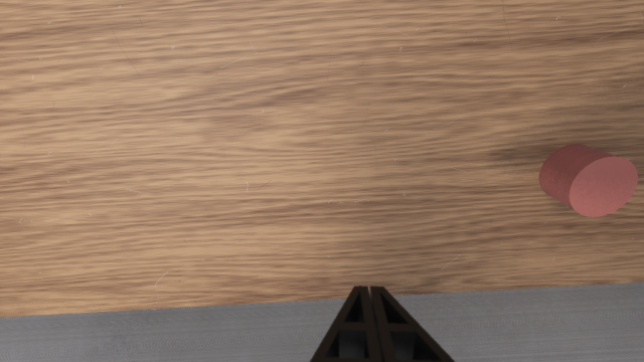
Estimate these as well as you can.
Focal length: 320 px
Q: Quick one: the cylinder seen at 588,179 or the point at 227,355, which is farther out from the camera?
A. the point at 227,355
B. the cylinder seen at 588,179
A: A
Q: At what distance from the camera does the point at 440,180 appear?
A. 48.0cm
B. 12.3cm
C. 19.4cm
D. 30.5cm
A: C
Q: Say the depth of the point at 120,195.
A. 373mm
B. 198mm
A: B
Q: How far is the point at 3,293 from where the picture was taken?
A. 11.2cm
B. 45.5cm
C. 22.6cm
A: C
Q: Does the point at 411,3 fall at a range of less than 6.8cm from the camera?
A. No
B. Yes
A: A
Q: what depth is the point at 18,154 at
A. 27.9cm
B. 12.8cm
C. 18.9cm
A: C
